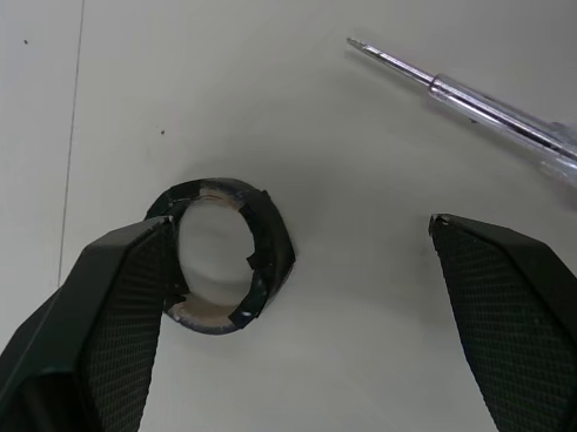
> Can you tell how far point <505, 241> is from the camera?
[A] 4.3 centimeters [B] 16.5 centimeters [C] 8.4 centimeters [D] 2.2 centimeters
C
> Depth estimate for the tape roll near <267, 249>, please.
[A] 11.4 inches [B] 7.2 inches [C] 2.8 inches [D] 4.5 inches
D
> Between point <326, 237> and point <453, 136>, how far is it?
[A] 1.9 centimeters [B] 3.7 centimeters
B
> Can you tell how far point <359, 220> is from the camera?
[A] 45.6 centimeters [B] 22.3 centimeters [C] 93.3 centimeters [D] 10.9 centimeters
D
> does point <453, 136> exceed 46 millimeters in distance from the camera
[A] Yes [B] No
A
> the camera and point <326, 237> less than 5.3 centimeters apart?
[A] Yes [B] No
B
